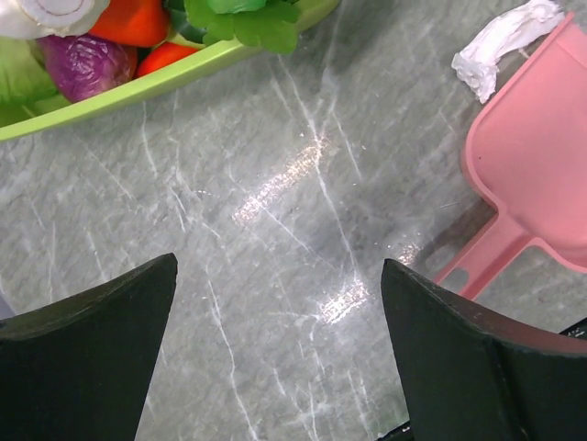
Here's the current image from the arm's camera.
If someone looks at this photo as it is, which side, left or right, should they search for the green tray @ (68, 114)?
left
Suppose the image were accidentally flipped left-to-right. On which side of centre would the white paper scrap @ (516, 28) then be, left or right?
left
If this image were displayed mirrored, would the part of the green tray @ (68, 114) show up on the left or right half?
right
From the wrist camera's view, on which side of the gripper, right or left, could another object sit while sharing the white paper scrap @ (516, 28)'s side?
right
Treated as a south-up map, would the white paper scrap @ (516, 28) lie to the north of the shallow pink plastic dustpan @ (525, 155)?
no
